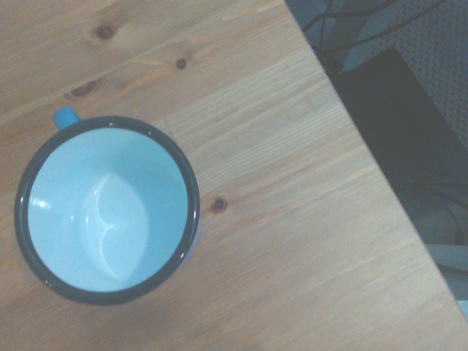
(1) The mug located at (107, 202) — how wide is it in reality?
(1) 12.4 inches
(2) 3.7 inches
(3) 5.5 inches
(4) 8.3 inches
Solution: 2
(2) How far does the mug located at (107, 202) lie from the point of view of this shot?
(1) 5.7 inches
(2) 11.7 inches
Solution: 2
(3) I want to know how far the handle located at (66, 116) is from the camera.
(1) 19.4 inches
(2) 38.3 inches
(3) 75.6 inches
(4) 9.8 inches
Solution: 4
